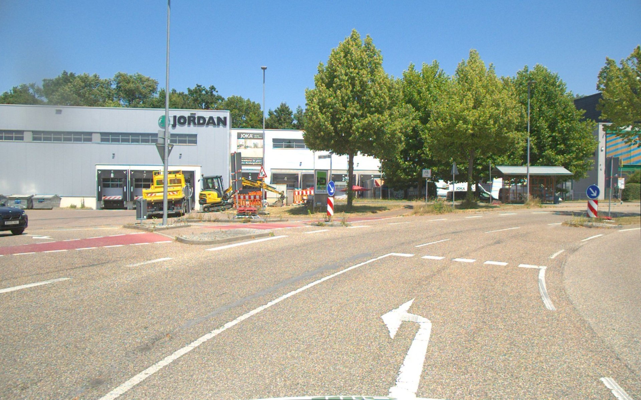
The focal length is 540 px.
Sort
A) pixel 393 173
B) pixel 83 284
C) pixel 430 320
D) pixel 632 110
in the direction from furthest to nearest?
pixel 393 173 → pixel 632 110 → pixel 83 284 → pixel 430 320

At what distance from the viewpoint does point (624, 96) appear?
91.0ft

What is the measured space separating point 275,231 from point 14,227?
10.9 meters

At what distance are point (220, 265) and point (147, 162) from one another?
5579 cm

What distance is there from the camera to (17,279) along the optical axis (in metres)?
9.16

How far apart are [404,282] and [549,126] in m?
39.4

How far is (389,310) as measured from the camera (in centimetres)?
720

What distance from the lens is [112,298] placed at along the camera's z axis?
765cm

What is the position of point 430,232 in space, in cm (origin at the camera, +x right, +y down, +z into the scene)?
(380, 123, 1960)

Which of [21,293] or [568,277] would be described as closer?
[21,293]

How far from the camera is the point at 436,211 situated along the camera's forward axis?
3006 cm

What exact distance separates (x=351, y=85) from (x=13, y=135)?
47581mm

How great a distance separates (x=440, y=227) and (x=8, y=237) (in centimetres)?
1657

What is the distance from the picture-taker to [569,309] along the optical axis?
7.50 meters

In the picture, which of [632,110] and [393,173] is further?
[393,173]

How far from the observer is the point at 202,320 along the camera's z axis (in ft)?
21.0

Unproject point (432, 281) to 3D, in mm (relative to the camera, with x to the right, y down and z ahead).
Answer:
(1893, 1435, 9533)

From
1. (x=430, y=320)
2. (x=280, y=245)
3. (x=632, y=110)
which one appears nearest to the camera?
(x=430, y=320)

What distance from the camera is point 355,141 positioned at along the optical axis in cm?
3133

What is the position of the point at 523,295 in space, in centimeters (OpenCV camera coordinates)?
(312, 149, 850)

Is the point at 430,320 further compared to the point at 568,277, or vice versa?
the point at 568,277

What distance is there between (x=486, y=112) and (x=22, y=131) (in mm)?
53297

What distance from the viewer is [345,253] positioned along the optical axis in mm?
13330
